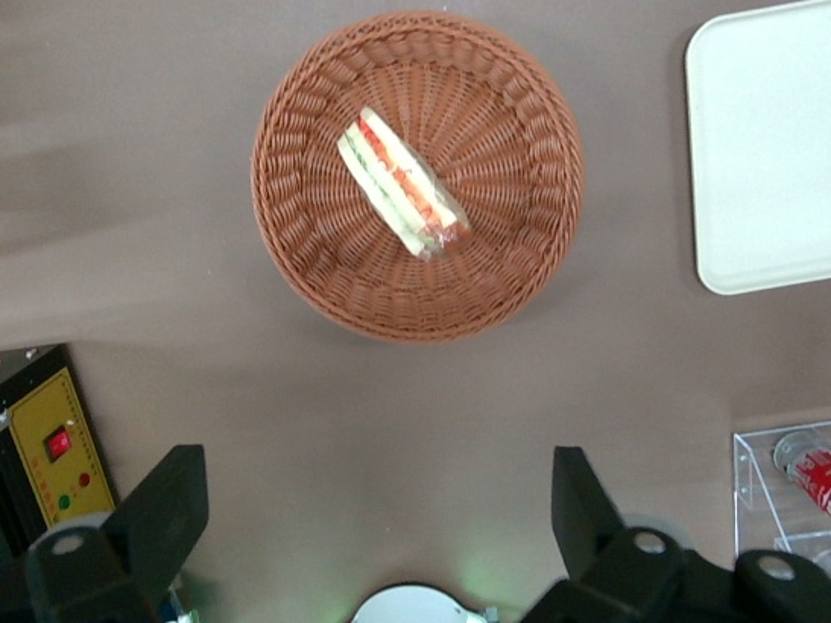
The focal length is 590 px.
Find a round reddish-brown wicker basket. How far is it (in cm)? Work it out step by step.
Position in the image: (319, 260)
Edge pixels: (251, 177), (582, 177)
Apparent size = 582 − 251 = 331 px
True size ≈ 29.0 cm
Distance = focal length × true size ÷ apparent size = 590 × 29.0 ÷ 331 = 51.7 cm
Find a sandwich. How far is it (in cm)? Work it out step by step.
Position in the image: (401, 184)
Edge pixels: (372, 205), (423, 164)
Apparent size = √((423 − 372)² + (205 − 164)²) = 65 px
True size ≈ 5.4 cm
Distance = focal length × true size ÷ apparent size = 590 × 5.4 ÷ 65 = 49.0 cm
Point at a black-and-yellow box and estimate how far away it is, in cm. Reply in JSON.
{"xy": [52, 449], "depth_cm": 56.6}
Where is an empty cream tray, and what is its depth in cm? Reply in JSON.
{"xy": [804, 139], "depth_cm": 56.0}
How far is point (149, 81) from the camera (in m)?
0.549
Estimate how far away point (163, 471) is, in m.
0.131
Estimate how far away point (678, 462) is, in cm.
65.7
